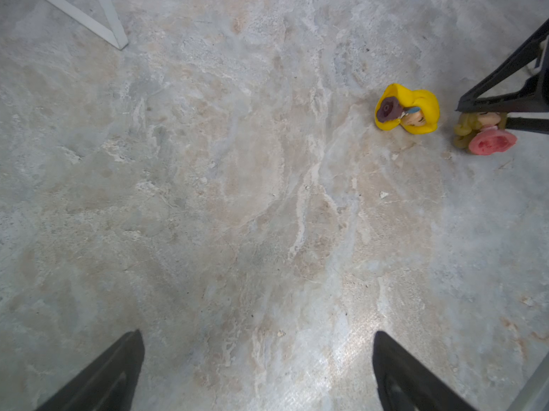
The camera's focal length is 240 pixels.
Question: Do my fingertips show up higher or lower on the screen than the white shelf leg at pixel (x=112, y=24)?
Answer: Lower

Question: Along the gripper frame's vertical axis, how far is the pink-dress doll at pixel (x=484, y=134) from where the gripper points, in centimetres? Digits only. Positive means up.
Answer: +4.5

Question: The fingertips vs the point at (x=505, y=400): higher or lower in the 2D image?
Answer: Higher

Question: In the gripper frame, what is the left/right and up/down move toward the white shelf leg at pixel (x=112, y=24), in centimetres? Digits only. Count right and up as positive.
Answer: [-13.2, +13.3]

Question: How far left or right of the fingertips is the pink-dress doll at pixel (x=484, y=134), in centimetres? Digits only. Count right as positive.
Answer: +22.0

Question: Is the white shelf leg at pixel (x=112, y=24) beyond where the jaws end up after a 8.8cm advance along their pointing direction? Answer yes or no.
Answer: Yes

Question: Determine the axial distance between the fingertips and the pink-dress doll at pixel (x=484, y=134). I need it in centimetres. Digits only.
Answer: 16.7

